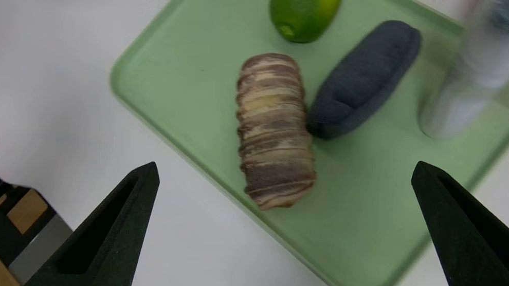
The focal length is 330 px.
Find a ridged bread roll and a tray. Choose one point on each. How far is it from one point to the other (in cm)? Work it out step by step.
Ridged bread roll: pixel (276, 155), depth ≈ 29.1 cm
Tray: pixel (352, 230), depth ≈ 30.4 cm
Gap across the image ≈ 9.7 cm
Depth gap = 30.4 - 29.1 = 1.3 cm
Straight-line distance = √(gap across the image² + depth gap²) = √(9.7² + 1.3²) = 9.8 cm
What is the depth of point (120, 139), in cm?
37.9
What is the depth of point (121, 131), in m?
0.382
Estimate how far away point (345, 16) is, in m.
0.354
